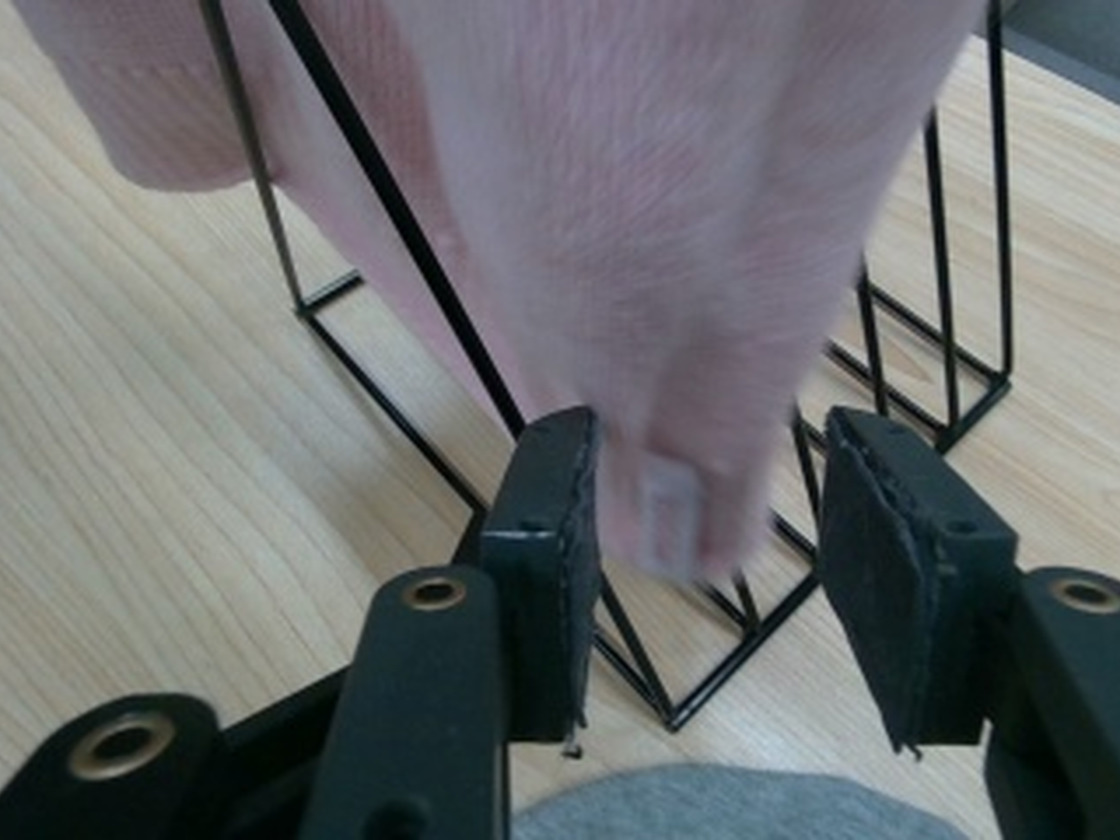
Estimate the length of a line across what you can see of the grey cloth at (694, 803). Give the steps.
Actual span: about 8.9 cm
Edge pixels: (540, 803), (901, 803)
Apparent span = 901 - 540 = 361 px
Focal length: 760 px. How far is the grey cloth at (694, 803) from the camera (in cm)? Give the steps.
Depth = focal length * actual span / apparent span = 760 * 8.9 / 361 = 18.7 cm
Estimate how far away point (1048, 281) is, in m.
0.281
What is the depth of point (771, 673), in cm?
20.8
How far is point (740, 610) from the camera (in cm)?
21.5
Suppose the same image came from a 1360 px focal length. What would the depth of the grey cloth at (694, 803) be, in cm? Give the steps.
Depth = focal length * actual span / apparent span = 1360 * 8.9 / 361 = 33.5 cm
